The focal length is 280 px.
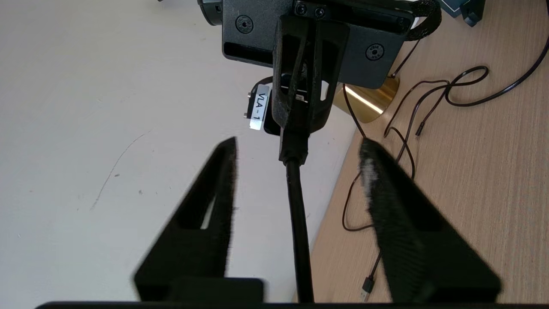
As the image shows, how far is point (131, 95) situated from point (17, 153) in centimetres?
21.2

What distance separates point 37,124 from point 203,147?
0.292 meters

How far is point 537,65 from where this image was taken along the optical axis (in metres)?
0.305

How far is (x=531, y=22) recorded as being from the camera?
344 millimetres

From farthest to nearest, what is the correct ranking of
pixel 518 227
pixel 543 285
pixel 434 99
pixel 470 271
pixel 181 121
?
1. pixel 181 121
2. pixel 434 99
3. pixel 518 227
4. pixel 543 285
5. pixel 470 271

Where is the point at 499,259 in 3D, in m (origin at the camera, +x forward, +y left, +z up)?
(0.242, -0.200, -0.090)

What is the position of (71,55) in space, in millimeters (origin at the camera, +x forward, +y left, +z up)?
(531, 397, 201)

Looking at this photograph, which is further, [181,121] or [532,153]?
[181,121]

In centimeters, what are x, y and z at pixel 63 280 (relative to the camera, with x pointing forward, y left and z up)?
(44.5, 34.7, -20.1)

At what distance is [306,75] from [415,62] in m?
0.503

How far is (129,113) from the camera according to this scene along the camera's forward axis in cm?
53.7

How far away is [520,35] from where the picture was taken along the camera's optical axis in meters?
0.348

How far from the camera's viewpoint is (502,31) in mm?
378

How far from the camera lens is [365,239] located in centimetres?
41.9

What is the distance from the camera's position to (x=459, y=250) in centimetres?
7.3

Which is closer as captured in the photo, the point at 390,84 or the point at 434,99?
the point at 434,99

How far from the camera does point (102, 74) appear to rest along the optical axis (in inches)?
21.25

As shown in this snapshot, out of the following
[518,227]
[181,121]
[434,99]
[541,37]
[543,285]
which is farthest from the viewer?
[181,121]

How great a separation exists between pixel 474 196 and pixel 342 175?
0.307 meters

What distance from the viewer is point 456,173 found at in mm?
330

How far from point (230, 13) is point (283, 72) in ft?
0.229
